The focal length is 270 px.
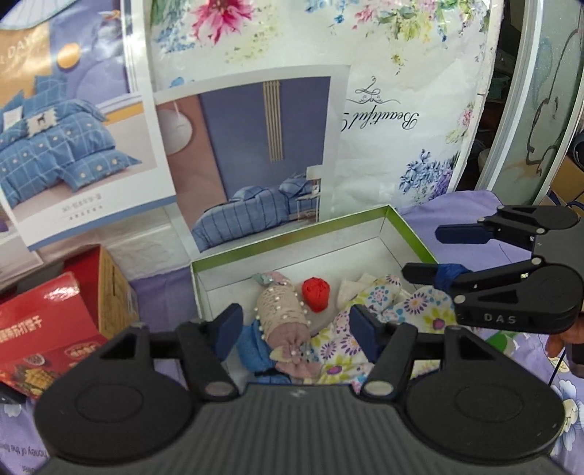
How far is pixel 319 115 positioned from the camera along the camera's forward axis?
0.246 metres

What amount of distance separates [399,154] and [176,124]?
302 millimetres

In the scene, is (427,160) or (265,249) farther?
(427,160)

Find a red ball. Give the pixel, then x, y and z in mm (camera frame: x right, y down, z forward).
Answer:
(315,294), at (18, 62, 323)

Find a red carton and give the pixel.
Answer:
(65, 314)

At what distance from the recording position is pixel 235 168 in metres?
0.280

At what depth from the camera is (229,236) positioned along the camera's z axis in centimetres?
35.8

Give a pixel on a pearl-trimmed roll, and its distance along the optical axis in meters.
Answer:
(283, 307), 0.288 meters

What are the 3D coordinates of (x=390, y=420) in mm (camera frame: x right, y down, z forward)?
(19, 38, 47)

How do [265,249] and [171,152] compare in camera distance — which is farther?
[265,249]

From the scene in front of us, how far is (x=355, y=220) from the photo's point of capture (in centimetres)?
36.7

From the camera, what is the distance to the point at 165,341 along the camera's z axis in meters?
0.087

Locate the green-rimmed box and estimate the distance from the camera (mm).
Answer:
(292, 238), 340 mm

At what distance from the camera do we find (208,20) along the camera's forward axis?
0.546ft

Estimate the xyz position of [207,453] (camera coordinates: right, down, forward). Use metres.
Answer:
(-0.018, 0.040, 0.038)

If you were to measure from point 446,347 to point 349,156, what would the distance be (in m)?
0.302

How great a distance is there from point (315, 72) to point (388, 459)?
251 millimetres

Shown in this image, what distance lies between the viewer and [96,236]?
0.847ft

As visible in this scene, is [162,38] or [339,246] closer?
[162,38]

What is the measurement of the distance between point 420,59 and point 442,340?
339mm

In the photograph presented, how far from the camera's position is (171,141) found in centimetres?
22.5
